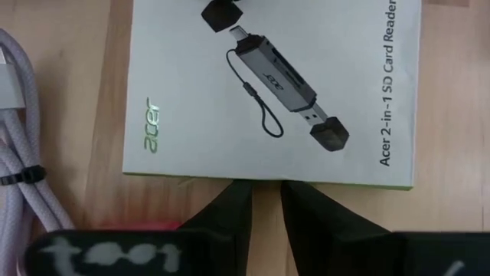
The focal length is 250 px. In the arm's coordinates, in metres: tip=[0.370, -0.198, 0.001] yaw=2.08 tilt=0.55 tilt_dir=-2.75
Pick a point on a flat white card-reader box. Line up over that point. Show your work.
Flat white card-reader box: pixel (267, 91)
Where the gripper would land: (269, 183)
Error right in the image ≈ -0.004 m
Error up in the image ≈ 0.034 m
Image right, in the arm's axes = (cos(yaw), sin(yaw)) = (cos(2.08), sin(2.08)) = (-0.487, 0.873)
Image up, in the arm's axes = (-sin(yaw), cos(yaw)) = (-0.873, -0.487)
Move = error right × image right + error up × image up = -0.004 × (-0.487, 0.873) + 0.034 × (-0.873, -0.487) = (-0.028, -0.020) m
Target = tip + move = (0.370, -0.198) + (-0.028, -0.020) = (0.342, -0.218) m
Distance to move = √((-0.028)² + (-0.020)²) = 0.034 m
Lined up to begin with (within 0.02 m)? 0.034 ≥ 0.02, so no
